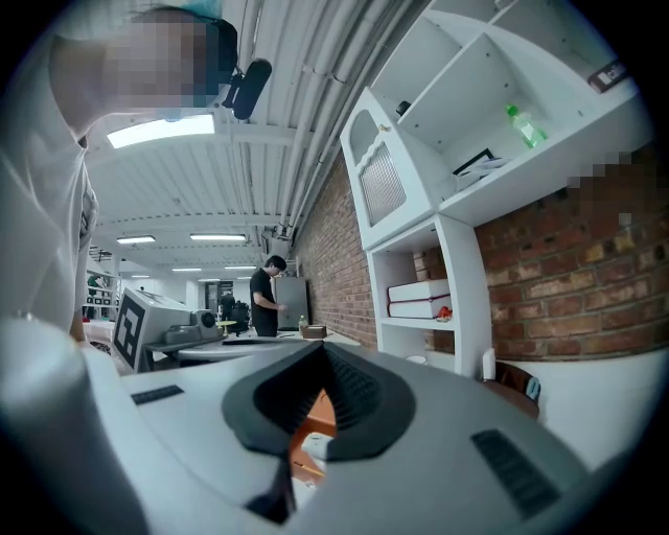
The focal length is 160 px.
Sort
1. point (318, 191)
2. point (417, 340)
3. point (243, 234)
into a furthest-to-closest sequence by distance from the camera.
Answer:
point (243, 234), point (318, 191), point (417, 340)

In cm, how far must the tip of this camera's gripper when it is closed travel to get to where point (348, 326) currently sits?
135.4

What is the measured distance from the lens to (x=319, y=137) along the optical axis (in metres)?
1.21

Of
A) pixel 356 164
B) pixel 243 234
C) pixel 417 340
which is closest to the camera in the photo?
pixel 417 340

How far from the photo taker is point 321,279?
2026 mm

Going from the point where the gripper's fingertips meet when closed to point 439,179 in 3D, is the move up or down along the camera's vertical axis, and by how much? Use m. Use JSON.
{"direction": "up", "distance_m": 0.305}

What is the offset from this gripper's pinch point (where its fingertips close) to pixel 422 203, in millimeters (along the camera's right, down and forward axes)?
(234, -201, 210)

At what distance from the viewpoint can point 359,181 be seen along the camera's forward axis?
0.57 metres

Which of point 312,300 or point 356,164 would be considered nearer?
point 356,164

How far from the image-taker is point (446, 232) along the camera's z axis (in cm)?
29.8

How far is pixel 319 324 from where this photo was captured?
7.055 feet

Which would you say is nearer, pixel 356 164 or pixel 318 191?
pixel 356 164

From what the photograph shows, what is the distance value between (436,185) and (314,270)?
2057 millimetres

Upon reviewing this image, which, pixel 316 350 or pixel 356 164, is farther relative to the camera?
pixel 356 164

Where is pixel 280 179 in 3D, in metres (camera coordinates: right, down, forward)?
(-0.659, -1.324, 2.157)

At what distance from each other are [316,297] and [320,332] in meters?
0.89

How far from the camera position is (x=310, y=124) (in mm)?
1329

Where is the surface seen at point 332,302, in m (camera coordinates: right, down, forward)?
(0.090, 0.387, 1.690)

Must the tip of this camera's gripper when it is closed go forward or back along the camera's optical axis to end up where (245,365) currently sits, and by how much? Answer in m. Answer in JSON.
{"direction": "back", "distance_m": 0.043}

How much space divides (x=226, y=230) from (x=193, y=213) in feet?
2.60

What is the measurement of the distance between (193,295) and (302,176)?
4.42 meters

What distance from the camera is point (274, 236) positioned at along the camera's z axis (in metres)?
3.57

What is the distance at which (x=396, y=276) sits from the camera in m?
0.56

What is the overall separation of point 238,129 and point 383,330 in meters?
2.07

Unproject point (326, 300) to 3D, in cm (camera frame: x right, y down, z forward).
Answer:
(2.4, 40.0, 186.0)

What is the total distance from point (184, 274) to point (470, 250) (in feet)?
18.45

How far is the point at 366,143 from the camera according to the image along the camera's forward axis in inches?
20.16
